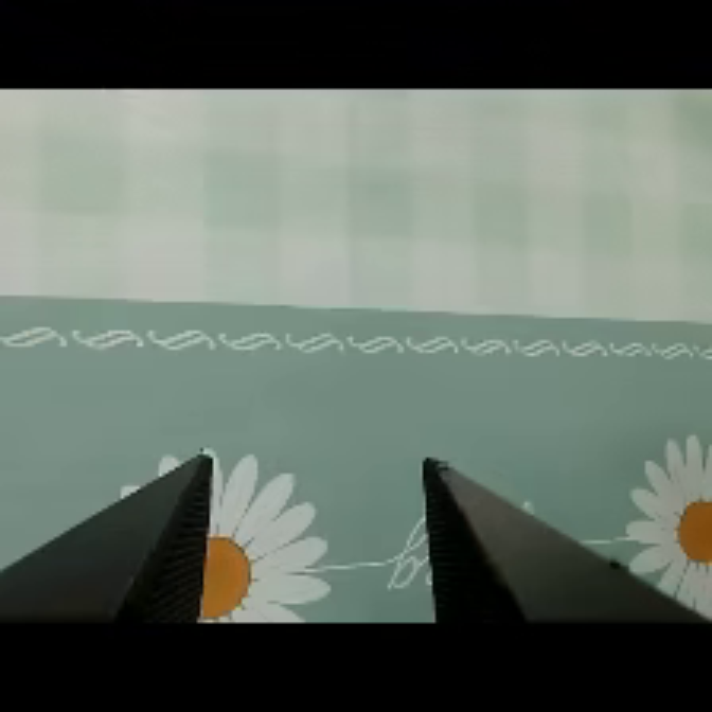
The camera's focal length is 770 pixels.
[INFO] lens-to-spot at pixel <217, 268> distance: 15.0 in.
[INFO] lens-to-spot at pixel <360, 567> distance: 15.4 in.
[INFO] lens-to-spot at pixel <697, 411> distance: 19.3 in.
